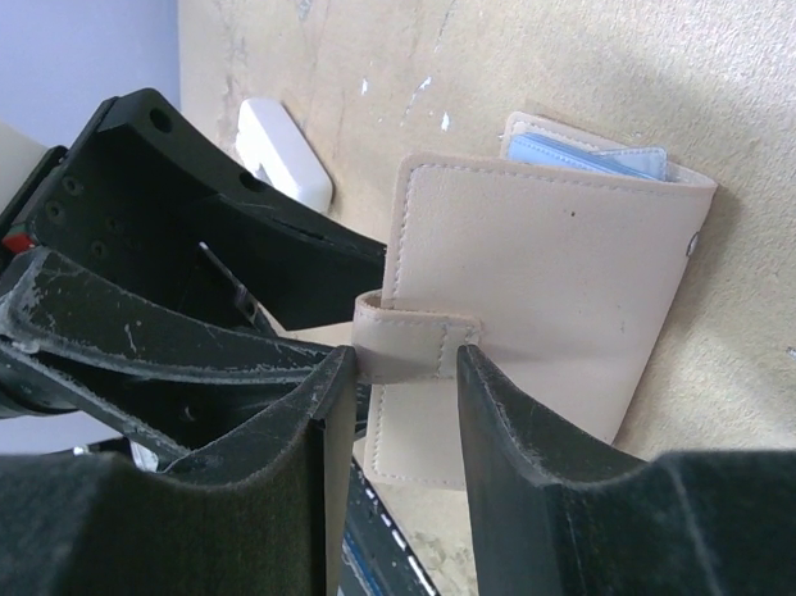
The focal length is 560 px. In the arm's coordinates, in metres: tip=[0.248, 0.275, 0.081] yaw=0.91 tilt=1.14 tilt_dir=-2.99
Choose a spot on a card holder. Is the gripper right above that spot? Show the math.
Card holder: pixel (538, 250)
Spot straight below the gripper: (583, 318)
Offset right in the image: about 0.022 m, after correcting for the viewing angle (in raw pixels, the point is left of the landing spot)
Offset up in the image: about 0.029 m
Image right, in the arm's axes = (cos(yaw), sin(yaw)) = (cos(0.91), sin(0.91)) = (0.614, 0.790)
Image up, in the arm's axes = (-sin(yaw), cos(yaw)) = (-0.790, 0.614)
Move = offset right * image right + offset up * image up = 0.022 * (0.614, 0.790) + 0.029 * (-0.790, 0.614) = (-0.009, 0.035) m
Goal = tip + move = (0.248, 0.275) + (-0.009, 0.035) = (0.239, 0.310) m
Distance to move = sqrt((-0.009)^2 + 0.035^2) = 0.036 m
Lined up (within 0.02 m)? 0.036 >= 0.02, so no
